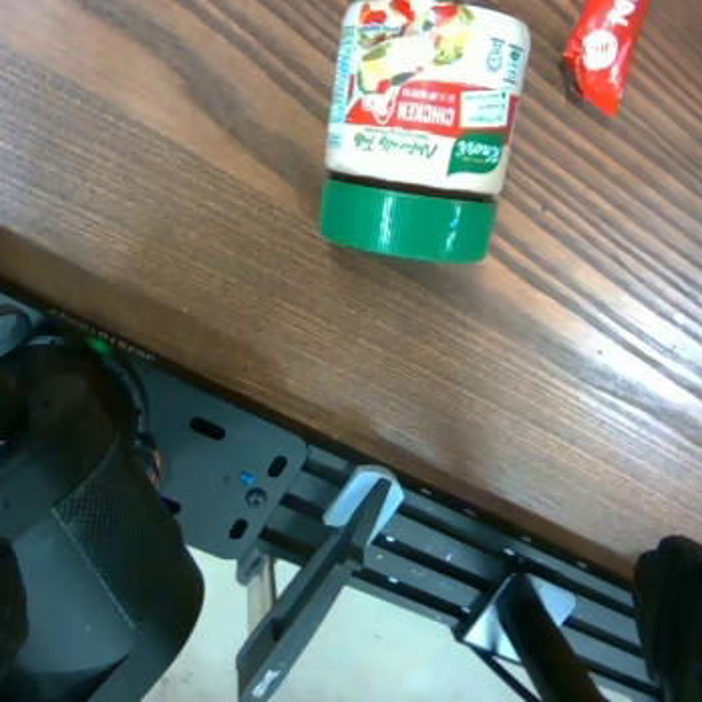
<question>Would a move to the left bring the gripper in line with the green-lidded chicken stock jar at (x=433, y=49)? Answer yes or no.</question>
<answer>no</answer>
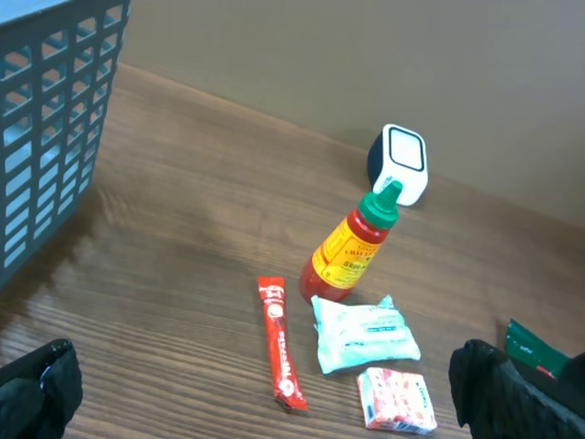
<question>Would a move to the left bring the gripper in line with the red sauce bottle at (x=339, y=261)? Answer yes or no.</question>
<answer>no</answer>
